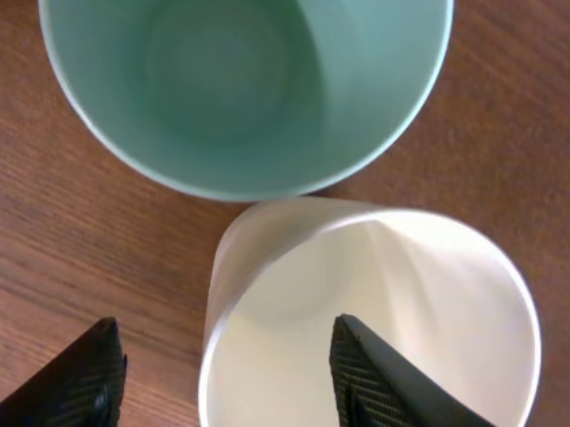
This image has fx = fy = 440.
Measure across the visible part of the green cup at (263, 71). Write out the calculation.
True size: about 7.4 cm
Endpoints: (55, 71), (437, 71)
Size in the image = 437 - 55 = 382 px
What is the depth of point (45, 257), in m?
0.166
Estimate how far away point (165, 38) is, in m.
0.160
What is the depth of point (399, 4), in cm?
10.4
